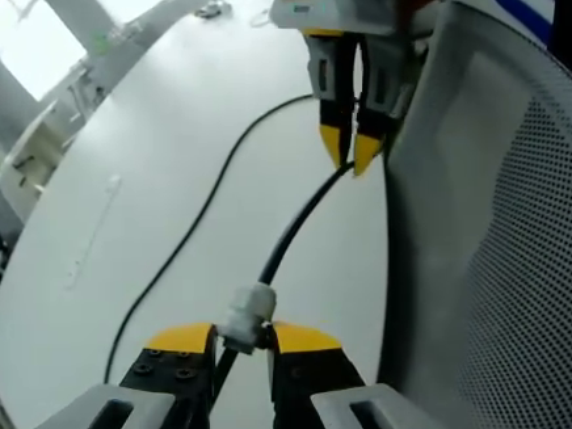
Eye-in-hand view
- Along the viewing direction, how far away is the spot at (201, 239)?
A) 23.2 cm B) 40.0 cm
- B
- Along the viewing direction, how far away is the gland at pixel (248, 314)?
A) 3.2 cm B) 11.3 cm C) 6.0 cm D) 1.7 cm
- B
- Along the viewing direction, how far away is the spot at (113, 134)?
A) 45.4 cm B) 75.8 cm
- B
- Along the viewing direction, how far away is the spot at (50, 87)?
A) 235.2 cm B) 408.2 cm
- A
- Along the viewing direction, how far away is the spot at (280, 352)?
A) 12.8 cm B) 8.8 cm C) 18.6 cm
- B
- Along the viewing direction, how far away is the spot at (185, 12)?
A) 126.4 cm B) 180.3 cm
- B
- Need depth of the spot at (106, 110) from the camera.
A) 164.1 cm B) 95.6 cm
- B
